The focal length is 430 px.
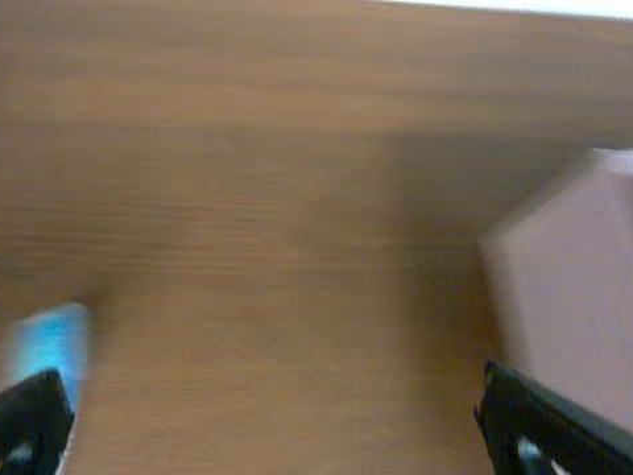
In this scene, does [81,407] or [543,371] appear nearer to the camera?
[81,407]

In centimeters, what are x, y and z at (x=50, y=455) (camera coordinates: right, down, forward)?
(-5.5, 4.5, 8.3)

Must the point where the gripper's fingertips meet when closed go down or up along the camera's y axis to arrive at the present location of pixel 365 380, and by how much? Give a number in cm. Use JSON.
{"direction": "down", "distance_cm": 4.1}

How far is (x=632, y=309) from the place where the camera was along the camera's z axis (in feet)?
0.582

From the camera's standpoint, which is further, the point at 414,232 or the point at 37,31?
the point at 37,31

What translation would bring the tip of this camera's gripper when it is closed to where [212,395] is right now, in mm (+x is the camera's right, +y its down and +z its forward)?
(-42, 45, 115)

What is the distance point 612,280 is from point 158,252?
0.218 meters

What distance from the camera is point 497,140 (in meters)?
0.331

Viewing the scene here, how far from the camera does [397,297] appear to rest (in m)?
0.255

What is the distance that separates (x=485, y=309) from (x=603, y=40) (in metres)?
0.314

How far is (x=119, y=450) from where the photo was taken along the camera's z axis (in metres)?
0.190

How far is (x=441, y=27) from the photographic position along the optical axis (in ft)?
1.259

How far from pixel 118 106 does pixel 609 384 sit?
311 mm

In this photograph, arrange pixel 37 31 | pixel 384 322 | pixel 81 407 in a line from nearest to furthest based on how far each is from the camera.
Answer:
1. pixel 81 407
2. pixel 384 322
3. pixel 37 31

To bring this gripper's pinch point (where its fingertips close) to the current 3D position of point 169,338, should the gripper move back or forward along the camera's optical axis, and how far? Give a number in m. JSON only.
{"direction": "forward", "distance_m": 0.123}

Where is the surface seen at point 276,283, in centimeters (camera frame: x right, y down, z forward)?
(-2.4, 2.6, 24.4)

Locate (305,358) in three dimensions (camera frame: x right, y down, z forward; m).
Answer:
(-0.007, 0.064, 0.228)

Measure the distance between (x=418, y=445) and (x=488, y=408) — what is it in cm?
14.2

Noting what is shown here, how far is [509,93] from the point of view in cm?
35.8

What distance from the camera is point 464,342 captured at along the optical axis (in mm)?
250

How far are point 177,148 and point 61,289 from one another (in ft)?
0.370

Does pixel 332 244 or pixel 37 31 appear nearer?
pixel 332 244

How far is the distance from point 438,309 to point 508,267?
46 millimetres

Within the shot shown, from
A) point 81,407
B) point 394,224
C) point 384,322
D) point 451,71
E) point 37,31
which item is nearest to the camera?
point 81,407

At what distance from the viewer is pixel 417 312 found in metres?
0.253

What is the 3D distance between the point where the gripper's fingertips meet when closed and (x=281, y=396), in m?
0.131

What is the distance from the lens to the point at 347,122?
0.311m
